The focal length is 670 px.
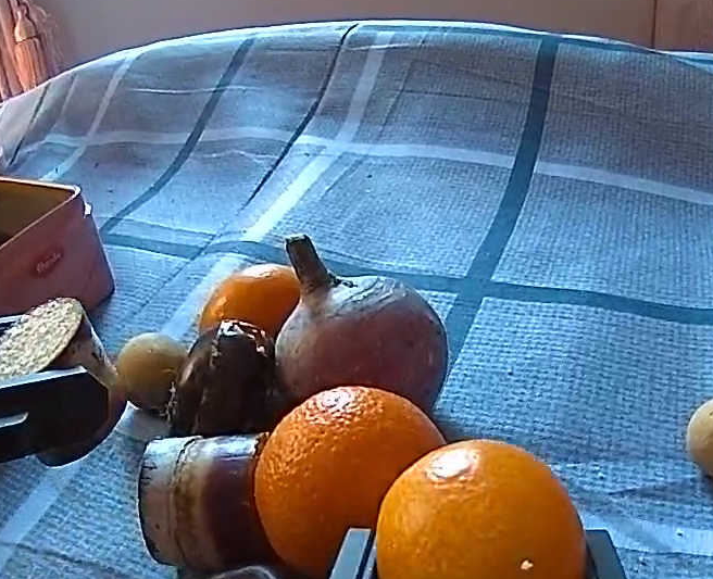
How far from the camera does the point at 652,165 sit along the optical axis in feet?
1.03

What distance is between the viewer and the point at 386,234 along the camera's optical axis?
0.30 m

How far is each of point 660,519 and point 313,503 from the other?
9.2 cm

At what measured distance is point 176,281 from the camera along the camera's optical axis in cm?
28.4

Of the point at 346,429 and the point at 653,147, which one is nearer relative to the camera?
the point at 346,429

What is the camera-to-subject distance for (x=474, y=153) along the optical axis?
33.9cm

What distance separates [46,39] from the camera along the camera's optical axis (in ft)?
3.22

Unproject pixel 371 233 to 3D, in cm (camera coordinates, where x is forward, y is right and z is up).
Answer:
(29.9, 0.6, 2.5)

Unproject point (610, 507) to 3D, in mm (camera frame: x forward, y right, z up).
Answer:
(160, 66, -57)

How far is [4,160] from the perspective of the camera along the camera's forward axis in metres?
0.50

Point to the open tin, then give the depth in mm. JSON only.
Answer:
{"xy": [30, 253], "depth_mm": 248}

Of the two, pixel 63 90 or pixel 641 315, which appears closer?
pixel 641 315

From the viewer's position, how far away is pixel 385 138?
0.36 meters

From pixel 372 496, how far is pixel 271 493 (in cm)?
2.3

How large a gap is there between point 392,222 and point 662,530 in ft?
0.63

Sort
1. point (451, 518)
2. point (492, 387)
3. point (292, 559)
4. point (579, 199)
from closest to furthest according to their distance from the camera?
point (451, 518) → point (292, 559) → point (492, 387) → point (579, 199)

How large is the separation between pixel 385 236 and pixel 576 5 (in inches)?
73.86

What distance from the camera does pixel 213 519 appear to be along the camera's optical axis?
0.15m
